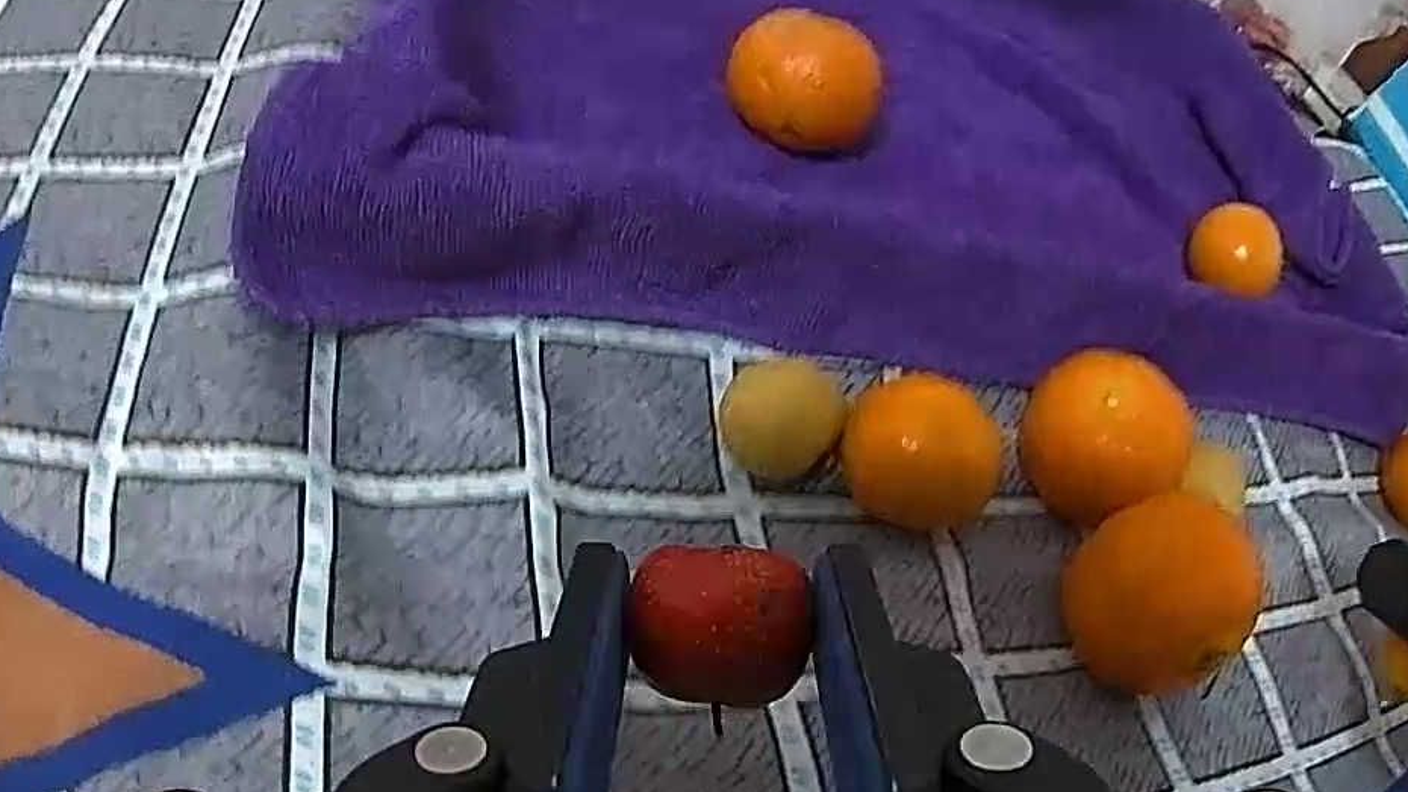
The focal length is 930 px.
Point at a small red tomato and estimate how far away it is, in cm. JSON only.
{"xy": [719, 626], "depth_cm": 10.5}
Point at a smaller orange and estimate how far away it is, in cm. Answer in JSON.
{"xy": [1233, 250], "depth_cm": 25.9}
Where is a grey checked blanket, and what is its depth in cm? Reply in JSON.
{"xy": [258, 497], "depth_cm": 14.5}
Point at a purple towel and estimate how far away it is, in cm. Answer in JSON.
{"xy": [577, 11], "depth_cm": 25.9}
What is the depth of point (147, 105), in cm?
19.4
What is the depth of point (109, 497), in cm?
13.5
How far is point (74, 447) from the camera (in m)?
0.14
